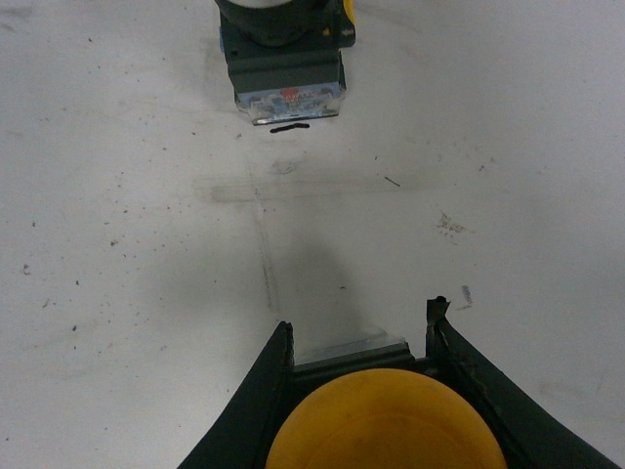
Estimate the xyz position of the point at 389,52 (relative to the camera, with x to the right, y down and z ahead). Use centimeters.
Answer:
(2.9, -7.1, 14.7)

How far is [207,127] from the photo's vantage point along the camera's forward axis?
14.7cm

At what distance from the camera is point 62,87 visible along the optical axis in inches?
6.01

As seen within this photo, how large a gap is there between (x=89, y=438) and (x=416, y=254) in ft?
0.43

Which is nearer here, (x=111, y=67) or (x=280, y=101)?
(x=280, y=101)

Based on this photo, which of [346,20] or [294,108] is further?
[294,108]

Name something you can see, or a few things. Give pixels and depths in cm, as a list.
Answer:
- round yellow cap [386, 421]: 5.9 cm

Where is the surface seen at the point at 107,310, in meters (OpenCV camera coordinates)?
(-0.075, 0.026, 0.141)

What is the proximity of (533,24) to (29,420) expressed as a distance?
9.25 inches

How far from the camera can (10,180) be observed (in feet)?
0.49

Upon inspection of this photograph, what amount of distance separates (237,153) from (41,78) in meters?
0.09

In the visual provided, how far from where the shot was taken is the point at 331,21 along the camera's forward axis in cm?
10.4

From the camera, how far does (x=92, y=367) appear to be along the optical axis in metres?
0.14

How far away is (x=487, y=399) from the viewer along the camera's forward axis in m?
0.07

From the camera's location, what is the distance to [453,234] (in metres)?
0.14

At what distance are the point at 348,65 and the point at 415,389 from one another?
12.4cm

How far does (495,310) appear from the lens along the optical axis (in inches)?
5.25

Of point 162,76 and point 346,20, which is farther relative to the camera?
point 162,76
